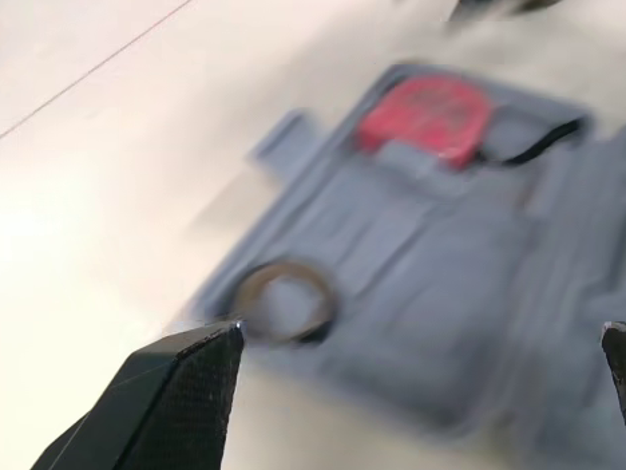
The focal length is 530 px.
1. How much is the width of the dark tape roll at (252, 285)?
Roughly 1.7 inches
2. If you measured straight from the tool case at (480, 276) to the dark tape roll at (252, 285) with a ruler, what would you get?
Roughly 3.8 inches
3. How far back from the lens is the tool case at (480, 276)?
Roughly 8.8 inches
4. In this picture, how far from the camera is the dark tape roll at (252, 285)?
Roughly 8.7 inches
